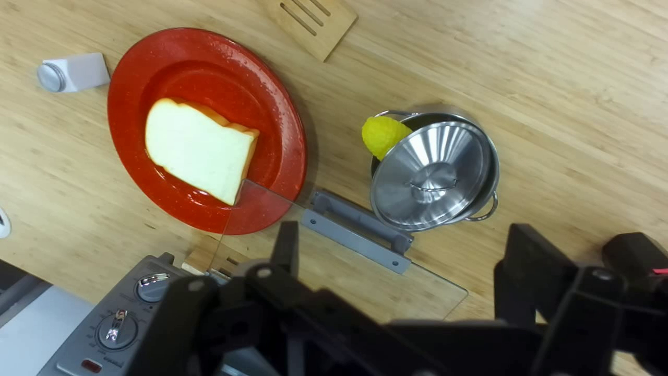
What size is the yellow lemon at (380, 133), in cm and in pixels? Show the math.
Actual size ≈ 3.3 cm
Opposite edges: (367, 146), (395, 120)
Apparent size = √((395 - 367)² + (146 - 120)²) = 38 px
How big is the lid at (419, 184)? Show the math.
Actual size ≈ 12.4 cm
Opposite edges: (378, 217), (484, 133)
Apparent size = √((484 - 378)² + (217 - 133)²) = 135 px
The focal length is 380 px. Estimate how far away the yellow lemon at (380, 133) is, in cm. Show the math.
Depth = focal length × actual size / apparent size = 380 × 3.3 / 38 = 33.0 cm
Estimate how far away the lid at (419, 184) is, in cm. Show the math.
Depth = focal length × actual size / apparent size = 380 × 12.4 / 135 = 34.9 cm
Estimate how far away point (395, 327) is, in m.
0.096
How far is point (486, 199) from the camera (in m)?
0.377
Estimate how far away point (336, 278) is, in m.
0.555
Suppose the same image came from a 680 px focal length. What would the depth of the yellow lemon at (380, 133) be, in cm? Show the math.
Depth = focal length × actual size / apparent size = 680 × 3.3 / 38 = 59.1 cm
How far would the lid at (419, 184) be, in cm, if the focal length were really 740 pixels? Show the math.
Depth = focal length × actual size / apparent size = 740 × 12.4 / 135 = 68.0 cm
